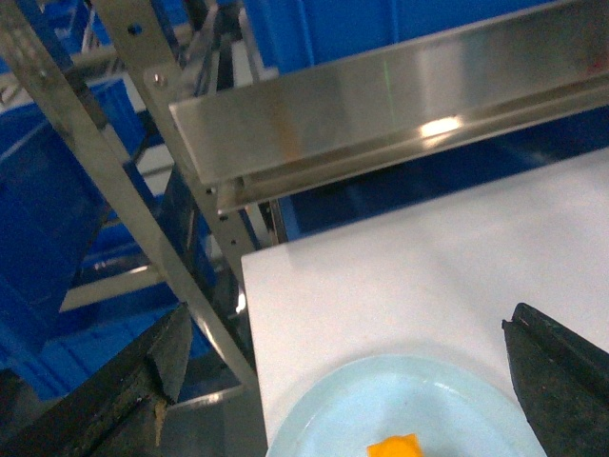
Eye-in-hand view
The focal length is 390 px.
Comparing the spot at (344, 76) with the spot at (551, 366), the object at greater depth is the spot at (344, 76).
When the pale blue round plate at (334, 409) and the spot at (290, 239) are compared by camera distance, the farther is the spot at (290, 239).
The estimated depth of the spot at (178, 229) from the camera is 54.4 cm.
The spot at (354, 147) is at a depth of 35.4 cm.
